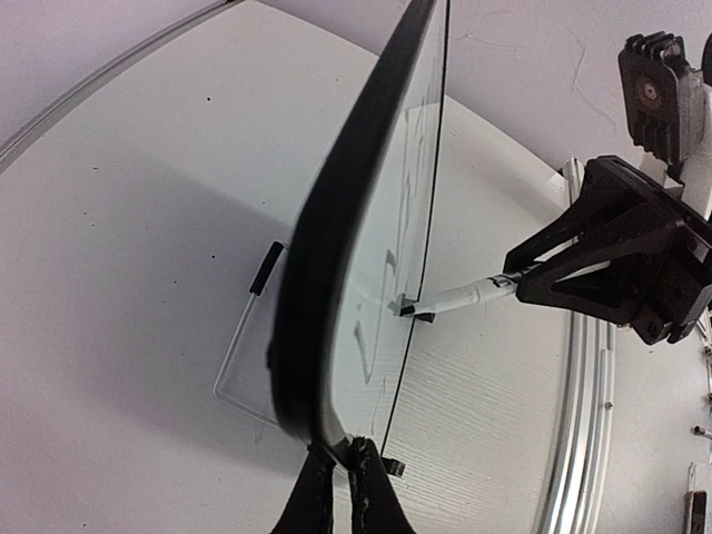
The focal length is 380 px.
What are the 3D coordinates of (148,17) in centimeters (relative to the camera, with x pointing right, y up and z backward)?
(-30.1, 37.0, -44.0)

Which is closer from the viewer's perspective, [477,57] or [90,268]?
[90,268]

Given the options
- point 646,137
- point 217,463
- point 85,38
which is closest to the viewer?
point 646,137

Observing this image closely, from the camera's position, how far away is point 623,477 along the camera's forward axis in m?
0.357

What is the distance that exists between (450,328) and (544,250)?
240 millimetres

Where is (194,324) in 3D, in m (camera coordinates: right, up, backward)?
(-0.129, -0.054, -0.301)

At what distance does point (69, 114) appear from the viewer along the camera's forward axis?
1.149ft

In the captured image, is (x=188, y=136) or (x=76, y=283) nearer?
(x=76, y=283)

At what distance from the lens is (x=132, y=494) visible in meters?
0.219

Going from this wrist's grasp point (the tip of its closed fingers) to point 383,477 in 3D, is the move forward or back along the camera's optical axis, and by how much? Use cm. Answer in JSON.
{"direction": "back", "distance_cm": 2.1}

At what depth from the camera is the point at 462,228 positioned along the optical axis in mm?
463

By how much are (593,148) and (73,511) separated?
89.4cm

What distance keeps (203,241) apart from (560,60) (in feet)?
2.012

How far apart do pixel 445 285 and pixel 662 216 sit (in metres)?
0.283

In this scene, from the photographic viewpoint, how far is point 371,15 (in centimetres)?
58.5

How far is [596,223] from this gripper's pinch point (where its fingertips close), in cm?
16.0

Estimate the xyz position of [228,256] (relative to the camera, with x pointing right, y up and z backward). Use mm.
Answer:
(-110, 4, -341)

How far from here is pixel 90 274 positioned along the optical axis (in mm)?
286

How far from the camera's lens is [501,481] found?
1.049ft

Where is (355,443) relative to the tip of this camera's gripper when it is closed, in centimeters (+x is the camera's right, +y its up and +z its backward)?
(0.2, 0.7, 0.8)

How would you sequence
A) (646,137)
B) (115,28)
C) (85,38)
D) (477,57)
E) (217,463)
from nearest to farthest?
(646,137), (217,463), (85,38), (115,28), (477,57)

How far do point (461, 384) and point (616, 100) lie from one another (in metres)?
0.567

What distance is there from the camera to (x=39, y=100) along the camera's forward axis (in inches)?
13.27

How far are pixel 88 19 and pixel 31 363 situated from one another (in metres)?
0.414

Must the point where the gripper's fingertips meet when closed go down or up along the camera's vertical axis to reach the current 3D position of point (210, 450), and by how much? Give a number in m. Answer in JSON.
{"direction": "down", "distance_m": 0.097}

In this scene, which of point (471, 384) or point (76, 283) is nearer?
point (76, 283)

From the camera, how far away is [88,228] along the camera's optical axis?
30.3 centimetres
